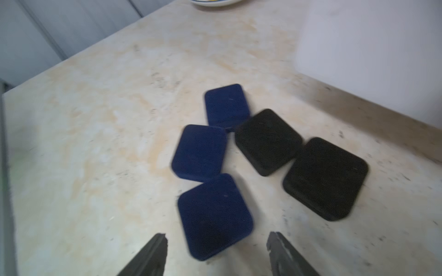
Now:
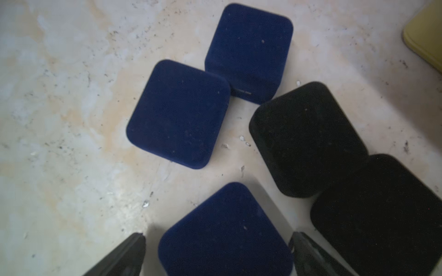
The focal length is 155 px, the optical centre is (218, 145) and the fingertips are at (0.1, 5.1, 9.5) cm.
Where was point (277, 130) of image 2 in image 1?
[247, 137]
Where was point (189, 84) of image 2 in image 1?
[202, 134]
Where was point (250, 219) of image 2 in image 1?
[230, 191]
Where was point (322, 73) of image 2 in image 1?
[276, 104]
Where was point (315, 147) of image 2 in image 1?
[270, 141]
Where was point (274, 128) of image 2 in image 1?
[245, 136]
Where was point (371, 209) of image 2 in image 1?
[311, 167]
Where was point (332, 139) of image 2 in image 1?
[279, 135]
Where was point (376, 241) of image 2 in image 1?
[317, 184]
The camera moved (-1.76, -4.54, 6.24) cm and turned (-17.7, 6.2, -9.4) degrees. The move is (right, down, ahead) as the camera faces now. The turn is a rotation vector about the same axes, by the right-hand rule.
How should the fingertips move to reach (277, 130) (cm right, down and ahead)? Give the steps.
In image 1: (247, 137)
Lens distortion: small
With the camera's turn undone = (247, 137) rotated by (17.7, -6.2, 9.4) degrees = (236, 91)
Shift in x = 236 − 277 = -41 px
Pixels from centre = 236 − 218 = 18 px
Depth = (focal length × move right − pixels from centre × move ahead) / shift = (155 × (-1.76) − 18 × 6.24) / (-41) = (-272.8 − 112.32) / (-41) = -385.12 / (-41) = 9.4 cm
Right of the camera = (x − centre x) × depth / focal length = (277 − 218) × 9.4 / 155 = 3.6 cm
Down from the camera = (y − centre y) × depth / focal length = (130 − 145) × 9.4 / 155 = -0.9 cm
From the fingertips = (right, down, depth) − fingertips = (3.6, -0.9, 9.4) − (0.1, 5.1, 9.5) = (3.5, -6.0, -0.1) cm
Is that point where the fingertips would close? no
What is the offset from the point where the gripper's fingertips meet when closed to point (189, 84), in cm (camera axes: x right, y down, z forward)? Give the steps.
In image 1: (202, 134)
Lens distortion: small
With the camera's turn undone = (202, 134) rotated by (17.7, -6.2, 9.4) degrees = (189, 78)
Shift in y = 78 − 84 = -6 px, too small to triangulate
Depth ≈ 10.1 cm
Right of the camera ≈ -1.9 cm
Down from the camera ≈ -3.8 cm
From the fingertips = (right, down, depth) − fingertips = (-1.9, -3.8, 10.1) − (0.1, 5.1, 9.5) = (-2.0, -8.9, 0.6) cm
Is that point where the fingertips would close? no
